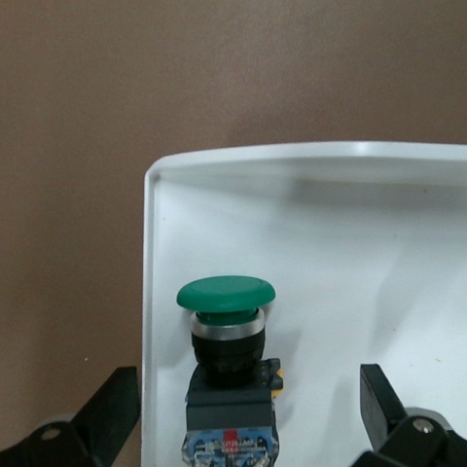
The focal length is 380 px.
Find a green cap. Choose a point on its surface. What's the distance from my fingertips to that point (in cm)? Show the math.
Where the fingertips would meet: at (248, 372), depth ≈ 16.4 cm
Green cap: at (225, 301), depth ≈ 14.4 cm
Forward = object depth - fingertip depth = 14.4 - 16.4 = -2.0 cm
Right of the fingertips ≈ -0.8 cm
Down from the fingertips ≈ -3.4 cm
Distance = √(forward² + right² + down²) = √((-2.0)² + (-0.8)² + (-3.4)²) = 4.0 cm
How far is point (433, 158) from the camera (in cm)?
11.5
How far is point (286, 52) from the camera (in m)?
0.242
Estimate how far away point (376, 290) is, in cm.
18.3
